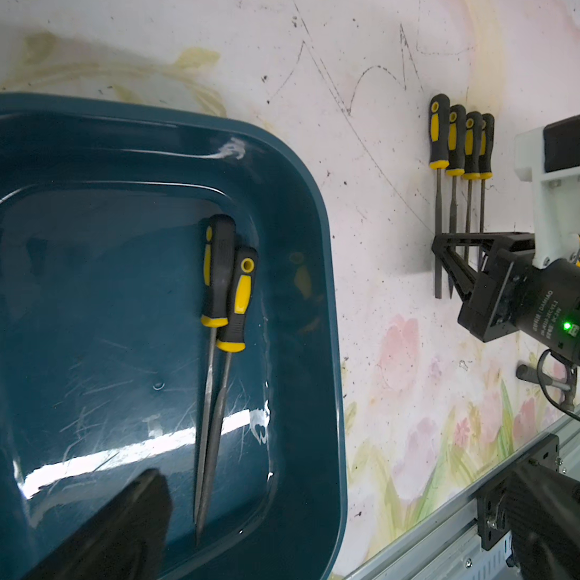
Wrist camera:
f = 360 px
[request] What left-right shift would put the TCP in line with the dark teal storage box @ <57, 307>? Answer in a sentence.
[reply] The left-right offset of the dark teal storage box @ <57, 307> with respect to the end effector is 13.8 cm left.
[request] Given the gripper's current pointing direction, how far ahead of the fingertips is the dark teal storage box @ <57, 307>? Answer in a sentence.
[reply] In the pointing direction, the distance still to close between the jaws and the dark teal storage box @ <57, 307> is 9.0 cm.
